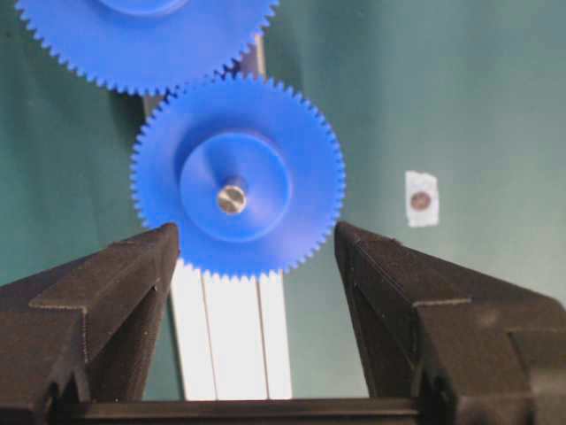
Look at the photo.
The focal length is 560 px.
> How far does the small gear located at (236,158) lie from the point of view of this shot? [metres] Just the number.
0.256
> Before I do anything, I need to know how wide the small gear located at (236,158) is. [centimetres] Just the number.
10.1
